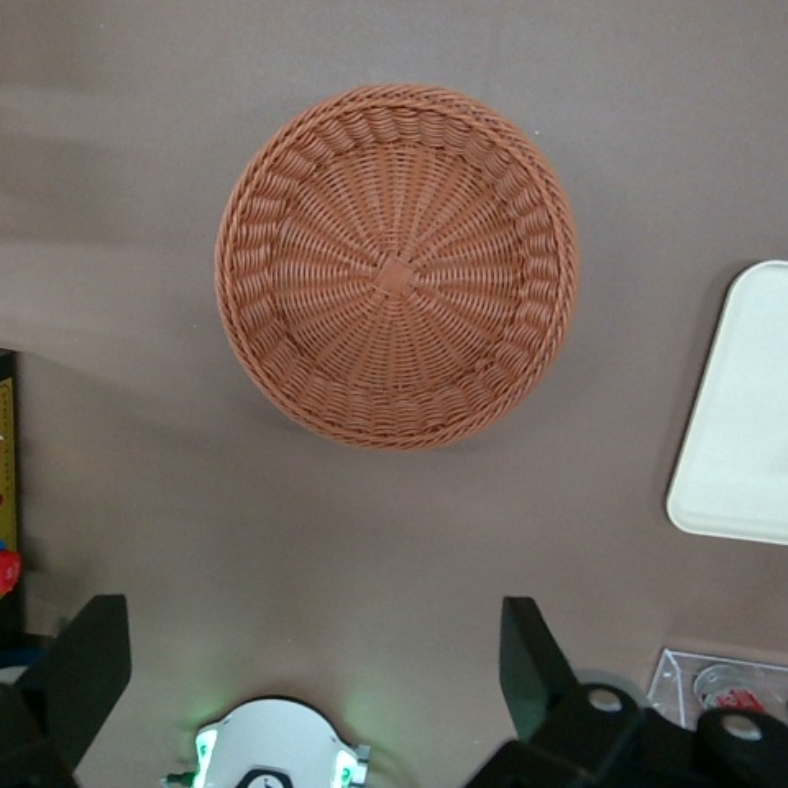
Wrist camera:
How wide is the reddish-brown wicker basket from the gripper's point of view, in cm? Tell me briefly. Roughly 28.7 centimeters.
